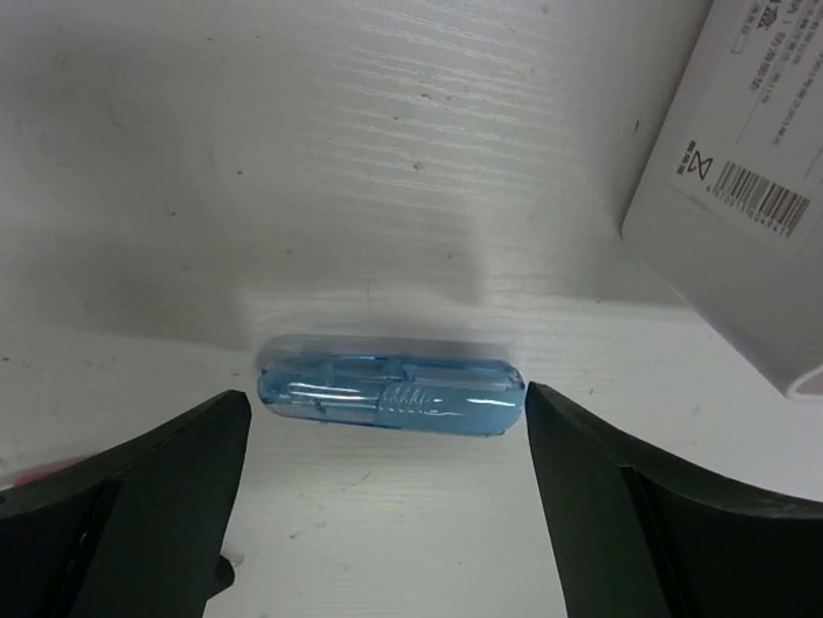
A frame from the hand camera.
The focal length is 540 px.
How far ahead of the fingertips, in the direction they point, is the white box seen at <733, 218>? In metres, please. Answer in JSON. Answer: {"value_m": 0.012}
am i left of the white box seen at <733, 218>
Answer in JSON. Answer: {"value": true}
